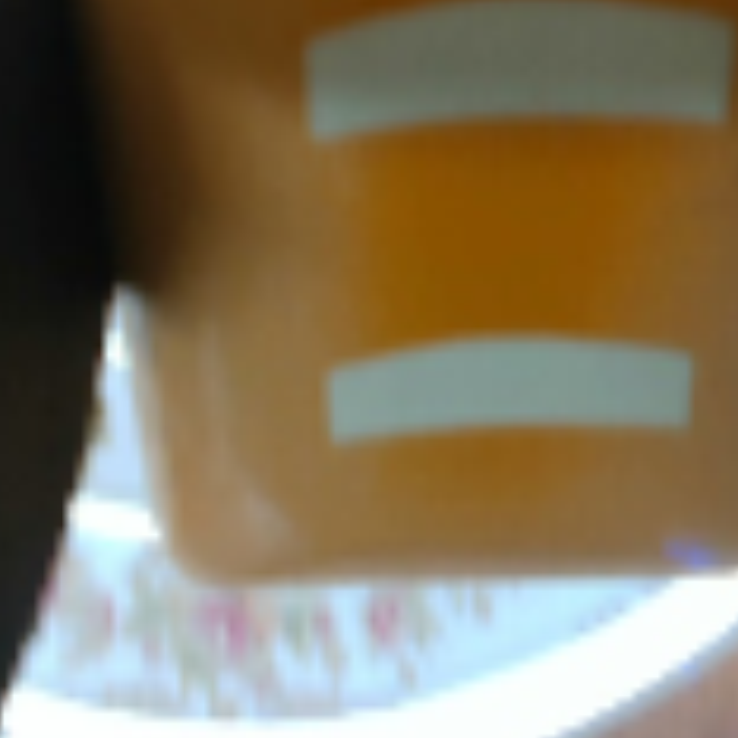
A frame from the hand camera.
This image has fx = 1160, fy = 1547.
Please tell me the depth of the spot at x=402, y=638 as seen from the camera.
21.2 centimetres

Please tell me the depth of the spot at x=99, y=619 as seen from the camera.
22.5 centimetres

Please tell me the depth of the spot at x=392, y=733 as seen from the camera.
22.0 centimetres

Please tell me the depth of the spot at x=326, y=638 as seen from the camera.
21.8 centimetres

Please tell me the depth of the spot at x=373, y=723 as seen from the camera.
22.0 centimetres

Please tell me the depth of the spot at x=118, y=600 as seen from the camera.
22.2 centimetres

